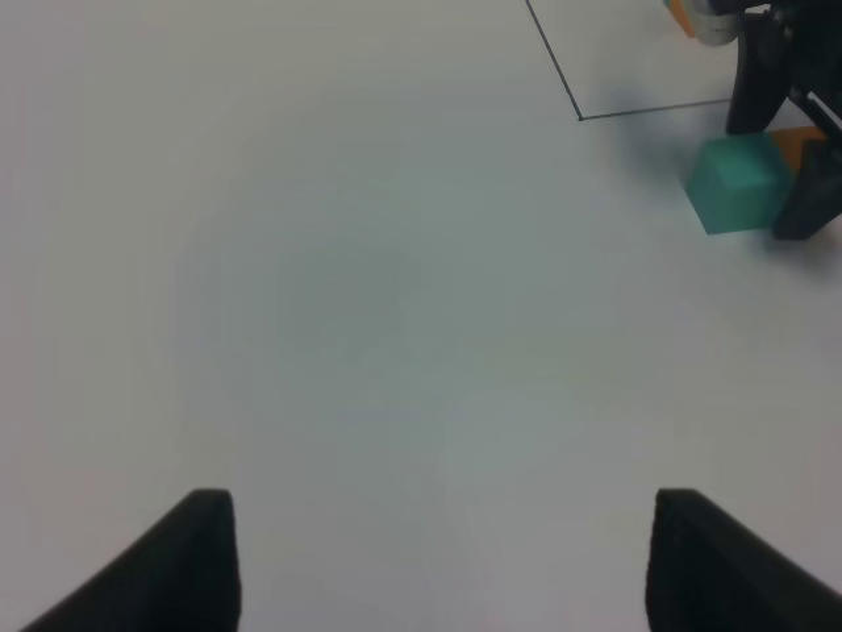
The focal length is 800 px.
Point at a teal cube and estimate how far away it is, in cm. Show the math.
Pixel: (741, 181)
Edge pixels: (734, 138), (745, 229)
Apparent size = √((745 − 734)² + (229 − 138)²) = 92 px
Real size ≈ 5.4 cm
Distance from the camera = focal length × real size / apparent size = 800 × 5.4 / 92 = 47.0 cm
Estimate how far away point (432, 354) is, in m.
0.42
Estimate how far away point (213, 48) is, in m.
0.58
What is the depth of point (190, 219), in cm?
47.6
